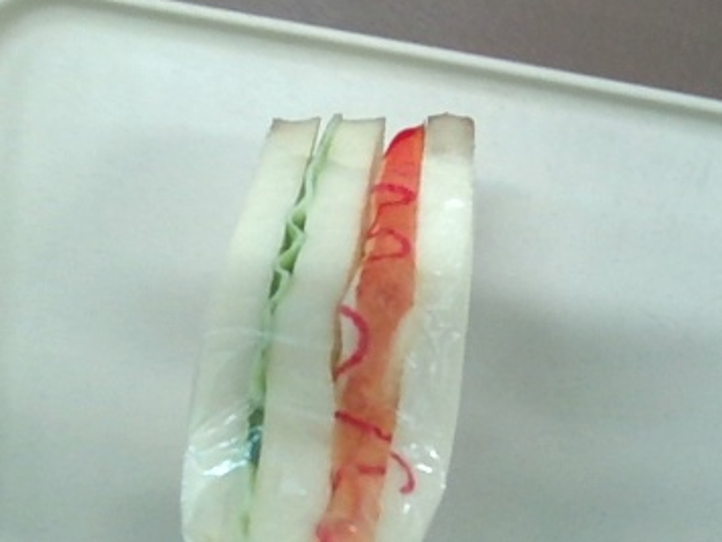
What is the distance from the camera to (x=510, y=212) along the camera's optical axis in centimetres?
25.2

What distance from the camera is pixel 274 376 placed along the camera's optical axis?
0.137m

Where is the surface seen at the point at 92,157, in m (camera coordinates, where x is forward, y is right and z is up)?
(0.252, -0.085, 0.035)

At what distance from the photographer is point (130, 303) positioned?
10.15 inches

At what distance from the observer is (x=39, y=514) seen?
26.9 centimetres

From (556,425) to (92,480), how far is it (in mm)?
160

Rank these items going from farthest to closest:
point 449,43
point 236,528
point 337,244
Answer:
1. point 449,43
2. point 337,244
3. point 236,528

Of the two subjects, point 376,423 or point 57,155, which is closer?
point 376,423

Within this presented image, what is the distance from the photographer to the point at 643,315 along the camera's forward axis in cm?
25.6

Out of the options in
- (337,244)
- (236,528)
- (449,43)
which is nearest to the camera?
(236,528)

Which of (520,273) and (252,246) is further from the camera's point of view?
(520,273)

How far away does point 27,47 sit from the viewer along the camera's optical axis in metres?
0.247

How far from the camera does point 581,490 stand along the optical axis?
265mm

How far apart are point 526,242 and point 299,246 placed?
12.1 centimetres

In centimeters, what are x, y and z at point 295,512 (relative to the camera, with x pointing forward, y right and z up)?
(12.5, -1.1, -3.9)

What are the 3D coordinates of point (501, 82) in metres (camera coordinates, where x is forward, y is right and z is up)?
(0.247, 0.043, 0.057)

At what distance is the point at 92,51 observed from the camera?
24.7 centimetres

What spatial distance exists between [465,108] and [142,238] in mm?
110

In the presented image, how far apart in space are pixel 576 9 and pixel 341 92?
0.075 m

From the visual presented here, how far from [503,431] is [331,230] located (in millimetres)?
137

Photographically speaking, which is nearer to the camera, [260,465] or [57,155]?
[260,465]

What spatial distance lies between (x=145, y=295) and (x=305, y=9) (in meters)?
0.103

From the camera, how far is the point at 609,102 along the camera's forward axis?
0.247 meters
